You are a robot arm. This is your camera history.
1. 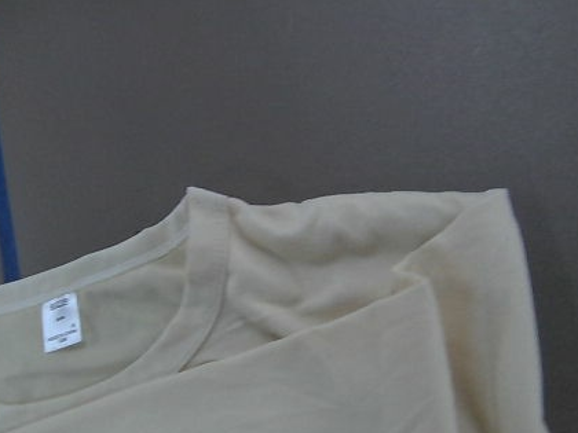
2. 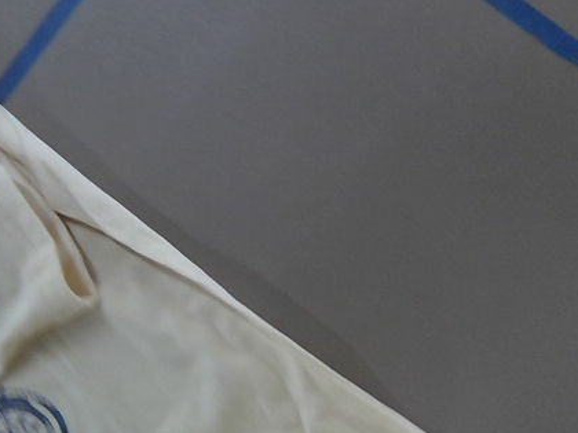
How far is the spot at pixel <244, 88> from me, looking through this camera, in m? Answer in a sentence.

The range from the camera to the spot at pixel <244, 88> is 0.296 m.

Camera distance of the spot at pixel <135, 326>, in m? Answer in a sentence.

From where the picture was taken, the spot at pixel <135, 326> is about 0.288 m away.

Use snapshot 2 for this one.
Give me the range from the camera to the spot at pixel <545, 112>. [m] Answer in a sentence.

Measured from the camera, the spot at pixel <545, 112> is 0.280 m away.

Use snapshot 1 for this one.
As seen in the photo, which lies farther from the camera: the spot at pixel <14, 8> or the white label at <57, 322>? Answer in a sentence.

Between the spot at pixel <14, 8> and the white label at <57, 322>, the greater distance from the camera belongs to the spot at pixel <14, 8>.

